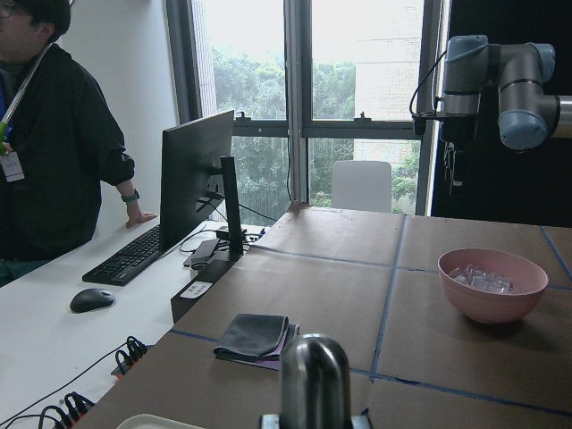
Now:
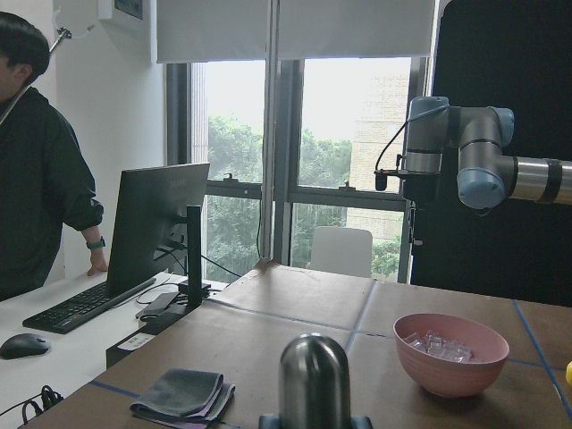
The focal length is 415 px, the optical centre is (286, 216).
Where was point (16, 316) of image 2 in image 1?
[74, 272]
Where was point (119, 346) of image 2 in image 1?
[181, 295]
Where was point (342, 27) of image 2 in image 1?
out of view
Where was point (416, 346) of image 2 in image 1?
[461, 280]
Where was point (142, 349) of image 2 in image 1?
[206, 297]
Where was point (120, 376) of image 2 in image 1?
[194, 324]
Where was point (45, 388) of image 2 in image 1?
[129, 338]
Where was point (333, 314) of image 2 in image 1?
[372, 252]
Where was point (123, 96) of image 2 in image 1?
[128, 40]
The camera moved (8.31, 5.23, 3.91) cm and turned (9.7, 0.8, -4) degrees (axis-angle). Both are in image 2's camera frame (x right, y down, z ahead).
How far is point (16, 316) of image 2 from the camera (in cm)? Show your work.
In image 1: (74, 272)
Lens distortion: small
Without the rotation = (74, 272) rotated by (-9.7, -0.8, 4) degrees = (53, 330)
Disparity in x = 53 − 16 = 37 px
Pixels from centre = 53 − 286 = -233 px
Depth = (focal length × move right − pixels from centre × move ahead) / disparity = (415 × 8.31 − (-233) × 3.91) / 37 = (3448.65 − (-911.03)) / 37 = 4359.68 / 37 = 117.8 cm
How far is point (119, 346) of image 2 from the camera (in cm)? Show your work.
In image 1: (181, 295)
Lens distortion: small
Without the rotation = (181, 295) rotated by (-9.7, -0.8, 4) degrees = (162, 363)
Disparity in x = 162 − 119 = 43 px
Pixels from centre = 162 − 286 = -124 px
Depth = (focal length × move right − pixels from centre × move ahead) / disparity = (415 × 8.31 − (-124) × 3.91) / 43 = (3448.65 − (-484.84)) / 43 = 3933.49 / 43 = 91.5 cm
